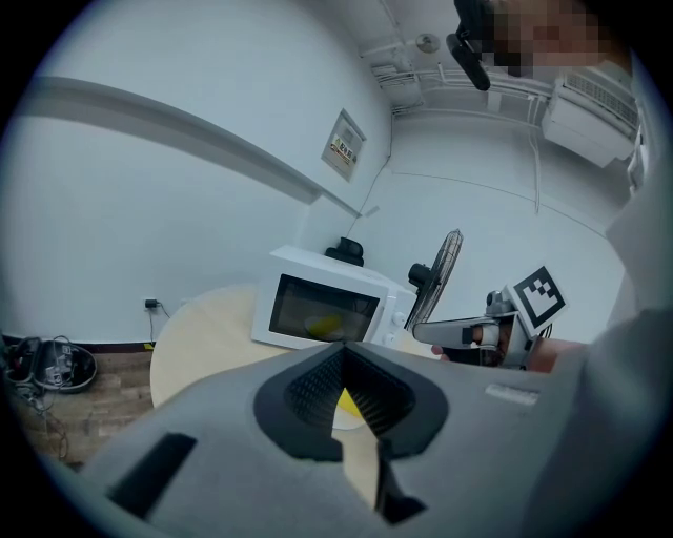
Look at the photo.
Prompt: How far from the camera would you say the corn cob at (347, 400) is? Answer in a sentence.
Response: The camera is 278 millimetres from the corn cob at (347, 400).

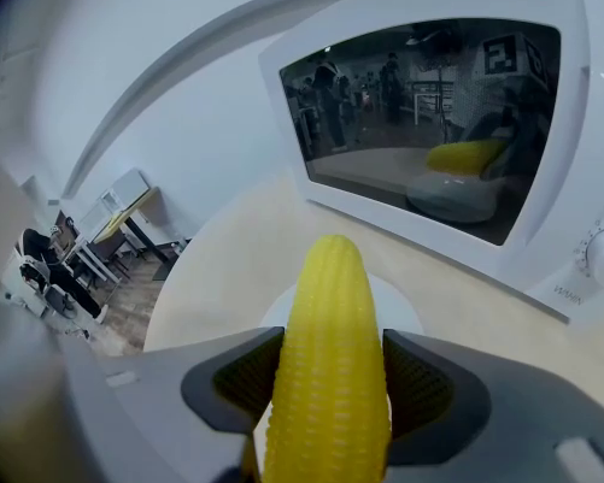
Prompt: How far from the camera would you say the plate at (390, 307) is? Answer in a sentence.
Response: The camera is 152 millimetres from the plate at (390, 307).

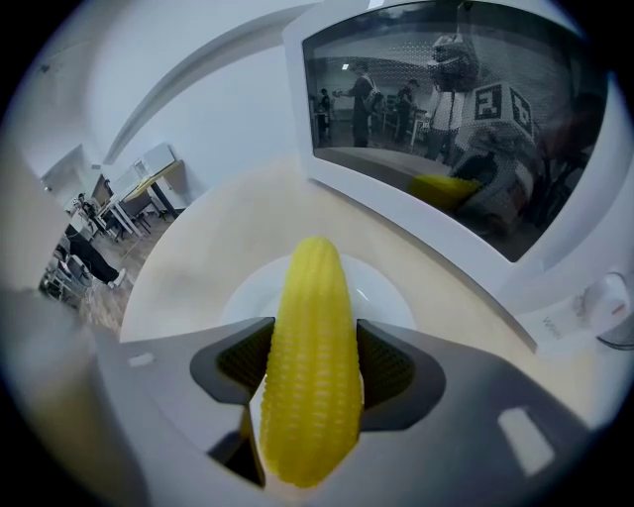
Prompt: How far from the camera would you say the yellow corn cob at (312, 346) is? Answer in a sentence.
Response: The camera is 82 millimetres from the yellow corn cob at (312, 346).

